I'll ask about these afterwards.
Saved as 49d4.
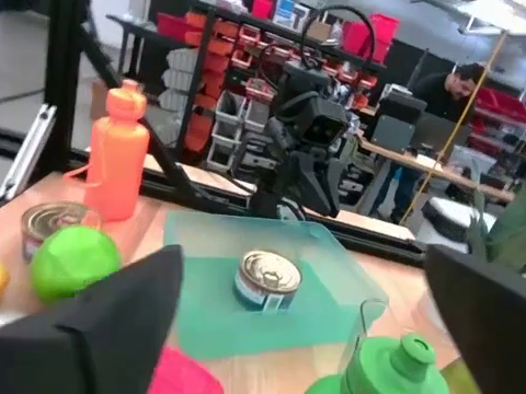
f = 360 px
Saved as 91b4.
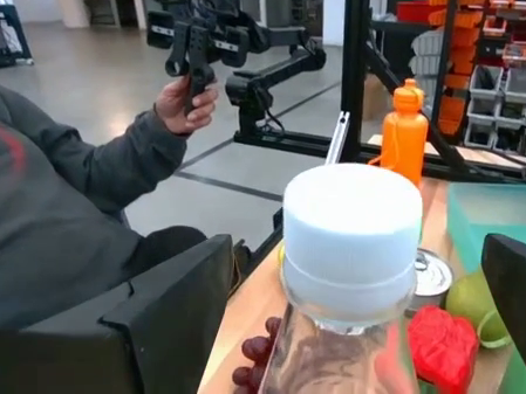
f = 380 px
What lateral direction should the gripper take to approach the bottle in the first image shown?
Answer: left
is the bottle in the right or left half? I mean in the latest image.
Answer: right
